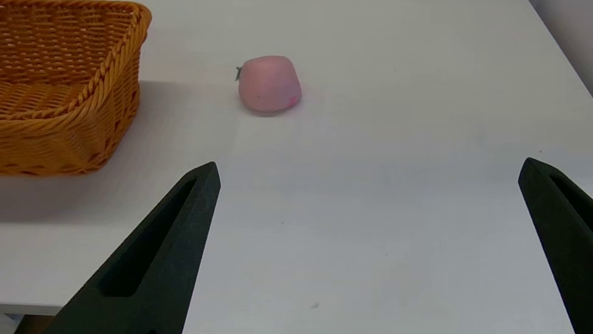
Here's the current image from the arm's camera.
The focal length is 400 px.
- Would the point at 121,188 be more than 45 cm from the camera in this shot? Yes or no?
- no
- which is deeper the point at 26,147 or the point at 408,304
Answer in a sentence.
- In terms of distance to the camera, between the point at 26,147 and the point at 408,304 the larger belongs to the point at 26,147.
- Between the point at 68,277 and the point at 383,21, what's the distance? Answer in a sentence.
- The straight-line distance between the point at 68,277 and the point at 383,21 is 49.7 cm.
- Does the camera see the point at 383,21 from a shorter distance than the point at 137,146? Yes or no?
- no
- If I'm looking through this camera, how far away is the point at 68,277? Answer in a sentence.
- Measured from the camera, the point at 68,277 is 28.7 cm away.
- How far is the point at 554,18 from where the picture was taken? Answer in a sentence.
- The depth at the point at 554,18 is 57.5 cm.
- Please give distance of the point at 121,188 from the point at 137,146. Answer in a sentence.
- Between the point at 121,188 and the point at 137,146, the distance is 5.4 cm.
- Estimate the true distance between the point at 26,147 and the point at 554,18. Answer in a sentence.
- A straight line from the point at 26,147 to the point at 554,18 would be 68.3 cm long.
